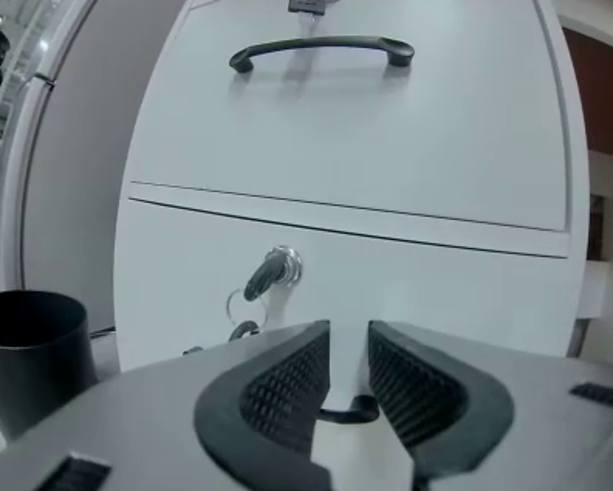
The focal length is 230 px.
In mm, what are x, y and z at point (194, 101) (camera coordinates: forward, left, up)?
(147, 86, 102)

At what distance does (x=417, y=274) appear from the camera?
107mm

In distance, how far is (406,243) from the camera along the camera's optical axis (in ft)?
0.354

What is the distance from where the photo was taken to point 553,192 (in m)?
0.080

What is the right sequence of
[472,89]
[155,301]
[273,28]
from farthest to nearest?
[155,301] → [273,28] → [472,89]

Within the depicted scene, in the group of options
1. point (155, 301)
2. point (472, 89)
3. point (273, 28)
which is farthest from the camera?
point (155, 301)

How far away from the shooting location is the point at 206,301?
0.490 feet

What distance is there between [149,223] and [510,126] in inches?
9.59

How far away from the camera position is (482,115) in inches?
3.53

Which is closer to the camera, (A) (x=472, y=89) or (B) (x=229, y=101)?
(A) (x=472, y=89)

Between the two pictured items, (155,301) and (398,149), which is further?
(155,301)

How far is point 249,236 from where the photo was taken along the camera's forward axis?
0.444 feet

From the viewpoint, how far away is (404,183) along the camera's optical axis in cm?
10.7

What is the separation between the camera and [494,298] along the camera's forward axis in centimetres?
9.5

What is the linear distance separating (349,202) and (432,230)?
0.044 metres

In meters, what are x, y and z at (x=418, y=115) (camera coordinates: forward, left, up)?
(0.101, -0.058, 0.067)

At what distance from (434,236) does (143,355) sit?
239mm

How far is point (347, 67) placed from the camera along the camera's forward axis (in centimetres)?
11.1

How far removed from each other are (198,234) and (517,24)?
0.251 m

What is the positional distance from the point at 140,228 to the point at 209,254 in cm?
7.6

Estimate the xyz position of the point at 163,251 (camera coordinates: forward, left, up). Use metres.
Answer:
(0.161, 0.103, -0.007)

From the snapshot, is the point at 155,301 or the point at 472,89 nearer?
the point at 472,89

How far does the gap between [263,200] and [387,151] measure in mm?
73
